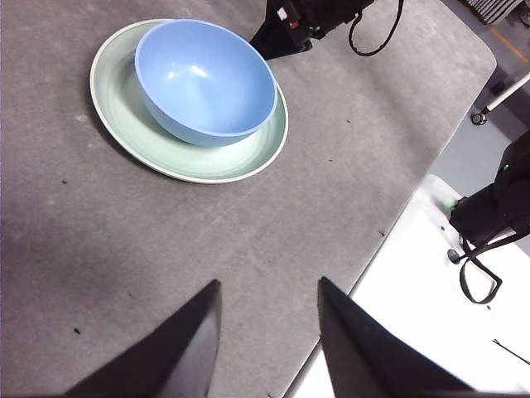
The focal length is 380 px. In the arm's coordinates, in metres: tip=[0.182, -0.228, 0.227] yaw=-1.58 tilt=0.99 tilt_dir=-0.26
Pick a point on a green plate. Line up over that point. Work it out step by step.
Green plate: pixel (125, 124)
Spot straight below the gripper: (176, 380)
Gap right in the image ~ -0.080 m
Gap up in the image ~ 0.211 m
Image right, in the arm's axes = (cos(yaw), sin(yaw)) = (cos(-1.58), sin(-1.58)) = (-0.009, -1.000)
Image up, in the arm's axes = (-sin(yaw), cos(yaw)) = (1.000, -0.009)
Move = gap right * image right + gap up * image up = -0.080 * (-0.009, -1.000) + 0.211 * (1.000, -0.009) = (0.212, 0.078) m
Target = tip + move = (0.182, -0.228) + (0.212, 0.078) = (0.394, -0.150) m
Distance to move = sqrt(0.212**2 + 0.078**2) = 0.226 m
Already lined up (within 0.02 m)? 0.226 >= 0.02, so no
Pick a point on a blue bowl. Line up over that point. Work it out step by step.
Blue bowl: pixel (203, 79)
Spot straight below the gripper: (176, 380)
Gap right in the image ~ -0.016 m (measured in the arm's xy plane; from this camera angle, the point appears right of the landing spot)
Gap up in the image ~ 0.303 m
Image right, in the arm's axes = (cos(yaw), sin(yaw)) = (cos(-1.58), sin(-1.58)) = (-0.009, -1.000)
Image up, in the arm's axes = (-sin(yaw), cos(yaw)) = (1.000, -0.009)
Move = gap right * image right + gap up * image up = -0.016 * (-0.009, -1.000) + 0.303 * (1.000, -0.009) = (0.303, 0.013) m
Target = tip + move = (0.182, -0.228) + (0.303, 0.013) = (0.485, -0.215) m
Distance to move = sqrt(0.303**2 + 0.013**2) = 0.303 m
Already lined up (within 0.02 m)? 0.303 >= 0.02, so no
